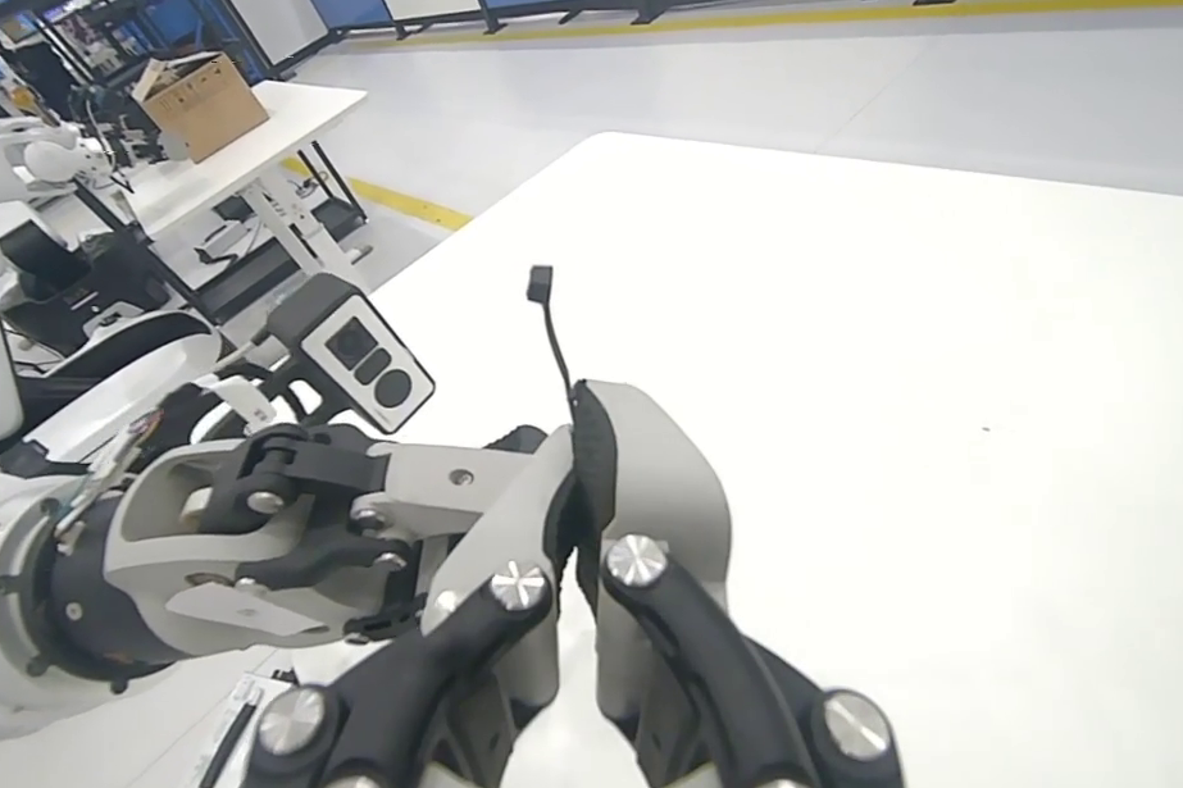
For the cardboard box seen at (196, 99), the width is 0.2 meters.
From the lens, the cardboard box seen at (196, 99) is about 1.4 meters away.
